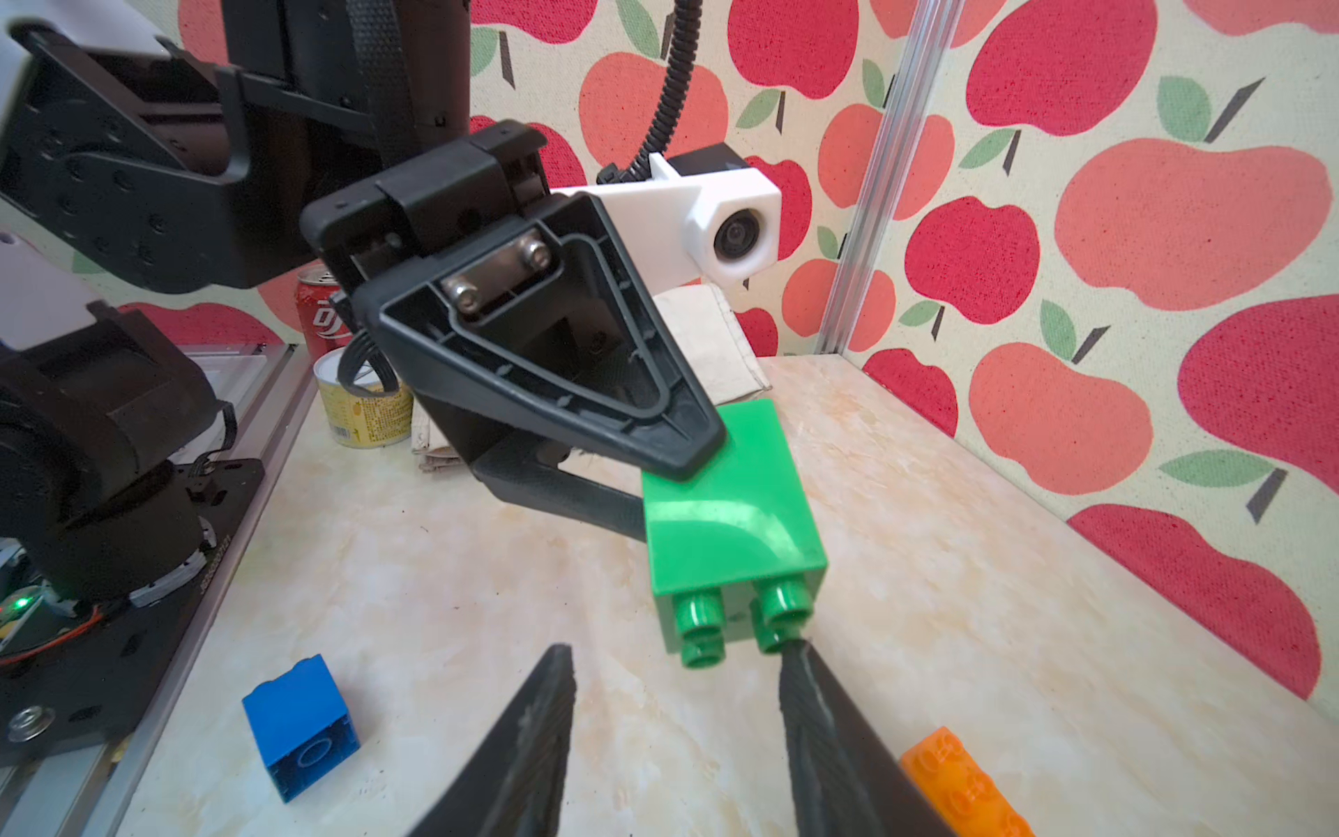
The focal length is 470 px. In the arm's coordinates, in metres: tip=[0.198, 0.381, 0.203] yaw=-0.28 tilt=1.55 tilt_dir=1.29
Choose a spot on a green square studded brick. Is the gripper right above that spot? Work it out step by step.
Green square studded brick: pixel (732, 533)
Where the gripper would land: (675, 670)
Error right in the image ≈ 0.007 m
Error up in the image ≈ 0.008 m
Image right, in the arm's axes = (cos(yaw), sin(yaw)) = (cos(-0.28), sin(-0.28)) = (0.961, -0.276)
Image up, in the arm's axes = (-sin(yaw), cos(yaw)) = (0.276, 0.961)
Move = error right × image right + error up × image up = 0.007 × (0.961, -0.276) + 0.008 × (0.276, 0.961) = (0.009, 0.006) m
New position = tip + move = (0.198, 0.381) + (0.009, 0.006) = (0.207, 0.387) m
Distance to move = √(0.009² + 0.006²) = 0.011 m
Lined up (within 0.02 m)? 0.011 < 0.02, so yes
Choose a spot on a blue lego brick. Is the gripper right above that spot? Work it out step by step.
Blue lego brick: pixel (295, 707)
Where the gripper would land: (675, 670)
Error right in the image ≈ -0.157 m
Error up in the image ≈ 0.070 m (as if seen from straight overhead; perspective puts the point's pixel below the landing spot)
Image right, in the arm's axes = (cos(yaw), sin(yaw)) = (cos(-0.28), sin(-0.28)) = (0.961, -0.276)
Image up, in the arm's axes = (-sin(yaw), cos(yaw)) = (0.276, 0.961)
Move = error right × image right + error up × image up = -0.157 × (0.961, -0.276) + 0.070 × (0.276, 0.961) = (-0.132, 0.111) m
New position = tip + move = (0.198, 0.381) + (-0.132, 0.111) = (0.066, 0.492) m
Distance to move = √((-0.132)² + 0.111²) = 0.172 m
Lined up (within 0.02 m)? 0.172 ≥ 0.02, so no
